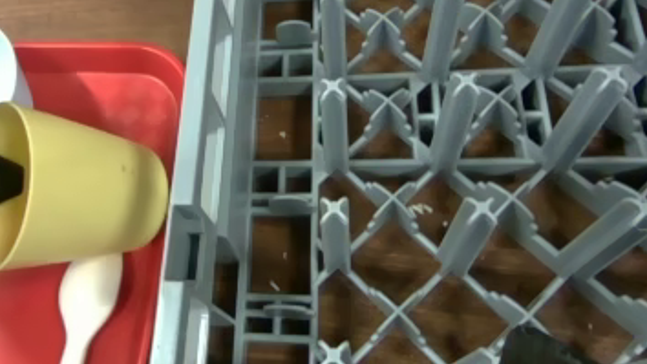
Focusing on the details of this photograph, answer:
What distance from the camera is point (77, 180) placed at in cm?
26.0

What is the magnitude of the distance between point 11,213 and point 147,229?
69mm

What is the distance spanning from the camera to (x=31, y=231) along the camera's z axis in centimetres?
24.7

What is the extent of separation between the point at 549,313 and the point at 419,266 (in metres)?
0.060

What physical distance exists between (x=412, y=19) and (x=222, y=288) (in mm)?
192

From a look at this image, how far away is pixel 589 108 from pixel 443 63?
8.0 centimetres

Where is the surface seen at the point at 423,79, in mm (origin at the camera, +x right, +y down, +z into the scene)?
(53, -56, 335)

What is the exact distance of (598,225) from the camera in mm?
261

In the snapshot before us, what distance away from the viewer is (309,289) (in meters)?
0.310

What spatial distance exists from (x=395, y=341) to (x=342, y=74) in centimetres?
13.9

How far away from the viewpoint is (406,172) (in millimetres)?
323

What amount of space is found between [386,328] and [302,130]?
11.8 centimetres

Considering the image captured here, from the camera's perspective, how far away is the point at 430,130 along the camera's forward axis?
0.333 m

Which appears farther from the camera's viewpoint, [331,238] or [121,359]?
[121,359]

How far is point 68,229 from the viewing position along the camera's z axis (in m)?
0.262

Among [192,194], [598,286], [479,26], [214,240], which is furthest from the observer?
[479,26]

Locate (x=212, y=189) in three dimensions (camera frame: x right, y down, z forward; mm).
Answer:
(-48, 3, 254)

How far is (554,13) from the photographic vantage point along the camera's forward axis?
11.46 inches

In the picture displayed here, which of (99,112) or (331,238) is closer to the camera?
(331,238)

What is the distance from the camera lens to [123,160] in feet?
0.933

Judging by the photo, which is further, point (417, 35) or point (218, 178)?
point (417, 35)

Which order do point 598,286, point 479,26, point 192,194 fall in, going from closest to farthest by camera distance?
point 192,194 → point 598,286 → point 479,26

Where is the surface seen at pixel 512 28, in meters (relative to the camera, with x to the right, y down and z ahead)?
(0.108, -0.090, 0.363)
